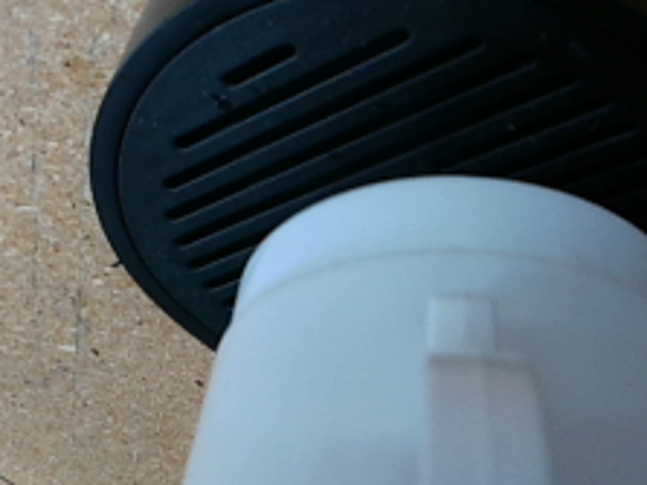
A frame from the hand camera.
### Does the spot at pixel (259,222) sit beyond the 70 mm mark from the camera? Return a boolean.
True

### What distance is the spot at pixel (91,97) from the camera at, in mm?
Roughly 189 mm.

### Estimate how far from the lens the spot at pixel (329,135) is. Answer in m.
I'd say 0.147 m.

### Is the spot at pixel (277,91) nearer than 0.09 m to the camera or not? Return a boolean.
False

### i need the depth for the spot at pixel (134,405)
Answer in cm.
About 28.4 cm from the camera.

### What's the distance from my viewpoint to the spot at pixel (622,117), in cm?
Maybe 13.6 cm.

